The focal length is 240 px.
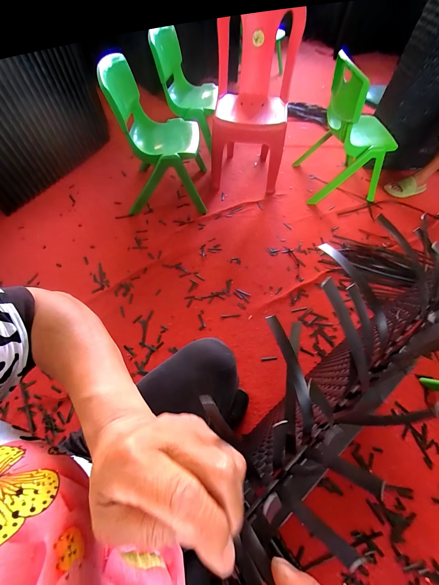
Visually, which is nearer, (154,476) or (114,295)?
(154,476)

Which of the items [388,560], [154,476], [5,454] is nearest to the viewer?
[154,476]

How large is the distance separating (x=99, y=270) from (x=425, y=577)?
1.359 metres

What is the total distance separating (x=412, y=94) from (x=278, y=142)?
2.219 feet

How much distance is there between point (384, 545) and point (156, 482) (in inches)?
34.04

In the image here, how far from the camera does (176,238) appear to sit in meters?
1.102

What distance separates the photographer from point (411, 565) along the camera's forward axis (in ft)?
1.971

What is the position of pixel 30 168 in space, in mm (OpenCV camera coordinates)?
(-988, -645, 1277)

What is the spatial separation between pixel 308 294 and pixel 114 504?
0.955 meters

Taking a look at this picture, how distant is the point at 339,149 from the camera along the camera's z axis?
1.454 m

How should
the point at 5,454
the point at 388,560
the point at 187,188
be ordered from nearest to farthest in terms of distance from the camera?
the point at 5,454 < the point at 388,560 < the point at 187,188

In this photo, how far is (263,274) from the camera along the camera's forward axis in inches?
40.56

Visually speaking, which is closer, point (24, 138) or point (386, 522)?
point (386, 522)

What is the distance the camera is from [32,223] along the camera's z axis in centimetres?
121.4

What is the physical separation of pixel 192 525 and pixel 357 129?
1440 mm

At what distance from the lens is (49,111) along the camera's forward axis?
4.514ft

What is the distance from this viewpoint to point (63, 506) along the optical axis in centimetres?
18.0

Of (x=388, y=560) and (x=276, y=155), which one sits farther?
(x=276, y=155)

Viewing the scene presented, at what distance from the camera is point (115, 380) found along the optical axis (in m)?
0.222

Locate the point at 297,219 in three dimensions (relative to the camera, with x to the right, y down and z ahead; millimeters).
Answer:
(380, -359, 1201)

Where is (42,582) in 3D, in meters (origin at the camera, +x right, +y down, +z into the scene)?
(-0.107, 0.176, 0.148)

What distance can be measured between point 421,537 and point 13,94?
2.223 metres

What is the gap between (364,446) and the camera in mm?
731
